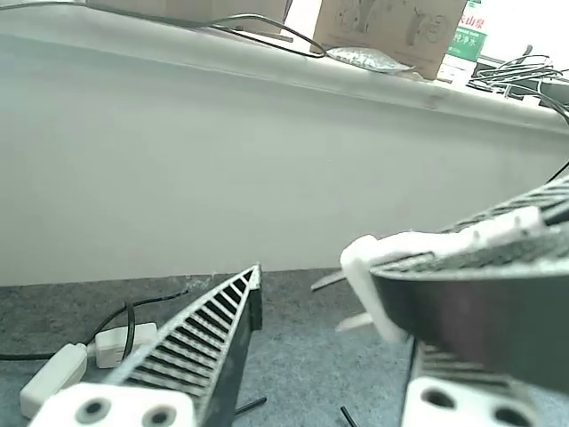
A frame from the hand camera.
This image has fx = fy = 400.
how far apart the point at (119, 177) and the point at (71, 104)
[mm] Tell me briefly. 78 mm
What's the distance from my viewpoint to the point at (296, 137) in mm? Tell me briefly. Around 428 mm.
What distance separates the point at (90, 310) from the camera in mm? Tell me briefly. The point at (90, 310) sits about 379 mm away.
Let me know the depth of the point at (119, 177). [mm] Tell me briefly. 395 mm or so.
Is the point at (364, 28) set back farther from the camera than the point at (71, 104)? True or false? True.
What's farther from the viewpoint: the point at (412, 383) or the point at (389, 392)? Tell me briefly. The farther one is the point at (389, 392).
